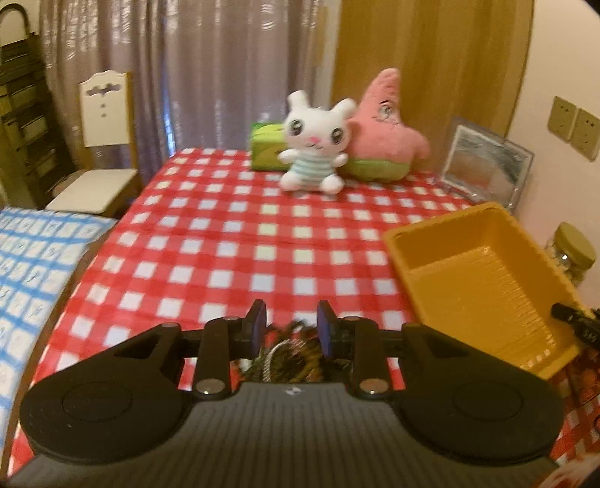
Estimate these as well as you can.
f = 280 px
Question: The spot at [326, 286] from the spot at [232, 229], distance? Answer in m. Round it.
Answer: 0.17 metres

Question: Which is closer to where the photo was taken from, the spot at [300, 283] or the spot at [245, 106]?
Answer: The spot at [300, 283]

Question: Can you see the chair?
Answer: Yep

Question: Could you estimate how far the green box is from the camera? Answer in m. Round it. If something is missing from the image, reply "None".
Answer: 0.52 metres

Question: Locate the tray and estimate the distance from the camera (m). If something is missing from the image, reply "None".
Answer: [484, 282], 0.34 metres

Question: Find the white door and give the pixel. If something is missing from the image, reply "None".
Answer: None

